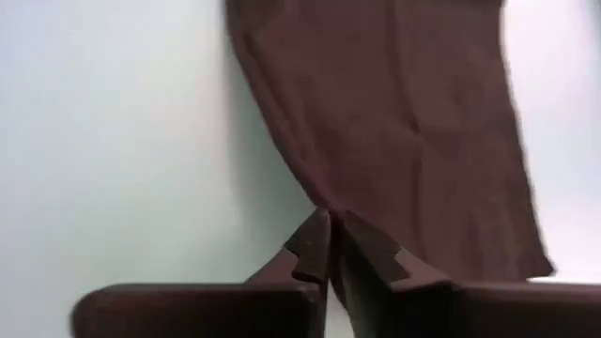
### Find the distance between point (17, 280) and the camera.
4.7 inches

### Find the distance between point (48, 238) and the camera.
4.9 inches

### Find the distance between point (289, 189) and the camera.
6.6 inches

### Find the distance between point (532, 84) and the camera.
10.5 inches

### Find the distance between point (115, 112) and the camera.
5.6 inches

### Find the distance between point (81, 53) and the camera.
5.4 inches

### More than 18 inches between the camera and point (581, 79)?
no

